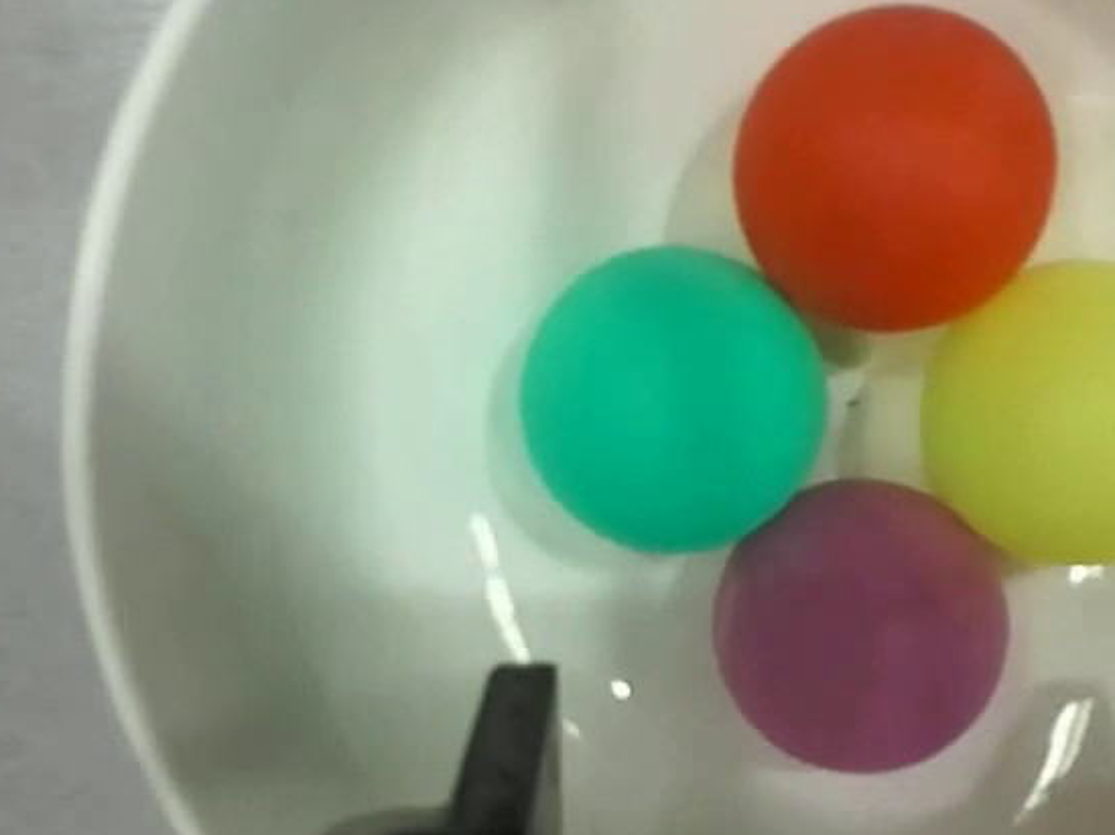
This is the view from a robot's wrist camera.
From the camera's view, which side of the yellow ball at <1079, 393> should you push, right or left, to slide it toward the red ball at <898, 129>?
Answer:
right
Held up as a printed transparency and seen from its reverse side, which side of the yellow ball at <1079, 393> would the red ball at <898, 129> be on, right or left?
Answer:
right
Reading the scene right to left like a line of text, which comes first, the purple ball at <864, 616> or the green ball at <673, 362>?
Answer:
the purple ball
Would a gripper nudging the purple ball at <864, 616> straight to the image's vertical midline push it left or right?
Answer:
left
